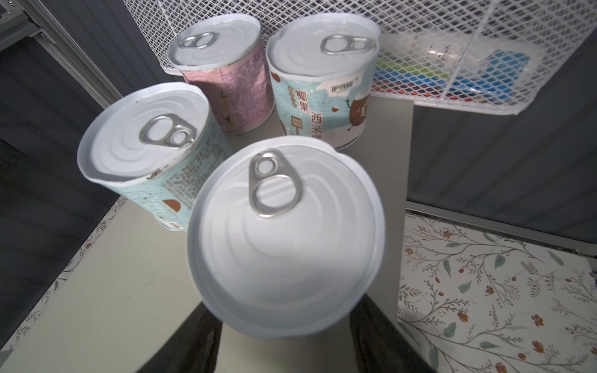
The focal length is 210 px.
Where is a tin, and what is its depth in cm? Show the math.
Location: (154, 146)
Edge pixels: (125, 196), (192, 85)
Span in pixels = √((192 - 125)² + (196 - 85)²) = 130 px
Real span ≈ 7.4 cm
Depth = focal length · real span / span in pixels = 210 · 7.4 / 130 = 12.0 cm
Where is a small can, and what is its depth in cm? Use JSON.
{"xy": [216, 53], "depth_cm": 15.4}
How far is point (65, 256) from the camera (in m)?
0.588
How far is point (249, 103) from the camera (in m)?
0.178
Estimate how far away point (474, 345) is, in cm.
36.1
